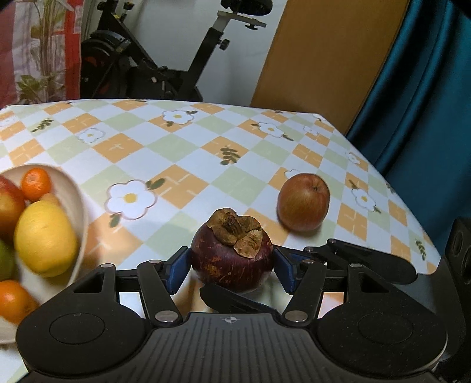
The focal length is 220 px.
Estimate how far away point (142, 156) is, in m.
0.26
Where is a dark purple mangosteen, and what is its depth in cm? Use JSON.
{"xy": [232, 259], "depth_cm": 12.6}
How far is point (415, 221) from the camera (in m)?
0.34
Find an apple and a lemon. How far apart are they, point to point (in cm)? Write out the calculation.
Apple: at (303, 202), depth ≈ 21.3 cm
Lemon: at (44, 237), depth ≈ 10.7 cm
Gap in the image plane ≈ 20.0 cm
Depth gap = 21.3 - 10.7 = 10.6 cm
Straight-line distance = √(gap in the image plane² + depth gap²) = √(20.0² + 10.6²) = 22.6 cm
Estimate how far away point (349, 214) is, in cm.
29.2
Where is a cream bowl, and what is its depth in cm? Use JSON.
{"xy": [75, 188], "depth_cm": 17.1}
